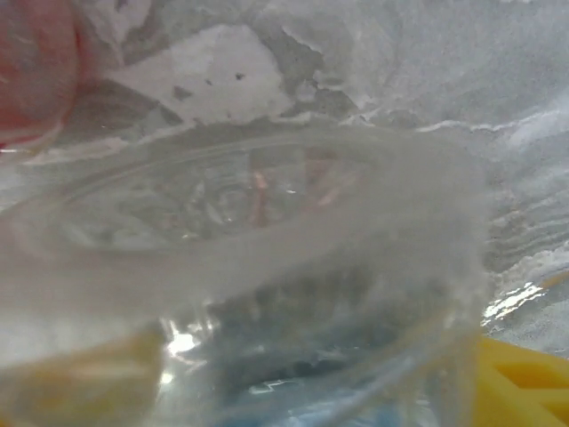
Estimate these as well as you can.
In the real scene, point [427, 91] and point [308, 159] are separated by 1.2 in, point to point.
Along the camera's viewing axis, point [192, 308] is 3.3 in out.
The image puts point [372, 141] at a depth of 3.1 in.
